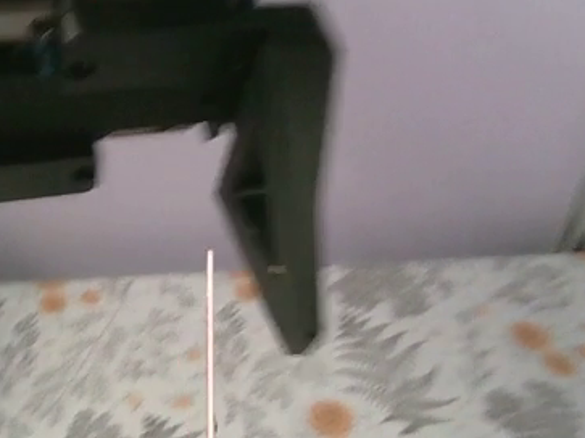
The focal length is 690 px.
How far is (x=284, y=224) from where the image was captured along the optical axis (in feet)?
0.558

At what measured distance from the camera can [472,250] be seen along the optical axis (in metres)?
0.862

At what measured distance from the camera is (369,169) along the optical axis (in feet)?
2.502

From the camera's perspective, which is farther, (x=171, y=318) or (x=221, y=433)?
(x=171, y=318)

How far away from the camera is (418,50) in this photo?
690 mm

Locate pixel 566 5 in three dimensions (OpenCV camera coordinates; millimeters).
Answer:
(254, -200, 694)

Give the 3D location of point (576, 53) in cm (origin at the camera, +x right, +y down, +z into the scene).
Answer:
(27.7, -16.2, 72.9)

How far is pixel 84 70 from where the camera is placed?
17.2 cm

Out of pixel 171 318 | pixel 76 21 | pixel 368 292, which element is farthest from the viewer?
pixel 368 292

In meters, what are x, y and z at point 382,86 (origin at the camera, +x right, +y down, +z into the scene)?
(0.086, -0.130, 0.706)

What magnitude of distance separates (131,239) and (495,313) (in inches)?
15.53

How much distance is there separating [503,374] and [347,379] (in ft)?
0.492

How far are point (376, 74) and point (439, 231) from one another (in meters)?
0.224

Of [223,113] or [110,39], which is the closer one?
[110,39]

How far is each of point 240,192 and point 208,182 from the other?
20.81 inches

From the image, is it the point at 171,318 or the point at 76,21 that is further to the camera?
the point at 171,318

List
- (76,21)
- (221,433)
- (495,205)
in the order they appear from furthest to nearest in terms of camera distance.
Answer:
(495,205)
(221,433)
(76,21)

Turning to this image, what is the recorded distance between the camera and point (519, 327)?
0.731 meters

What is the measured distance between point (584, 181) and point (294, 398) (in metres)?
0.437

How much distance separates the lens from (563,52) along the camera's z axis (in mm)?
724

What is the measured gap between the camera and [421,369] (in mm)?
669

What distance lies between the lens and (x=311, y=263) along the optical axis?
0.169 m

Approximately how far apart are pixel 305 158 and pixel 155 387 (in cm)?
49.1
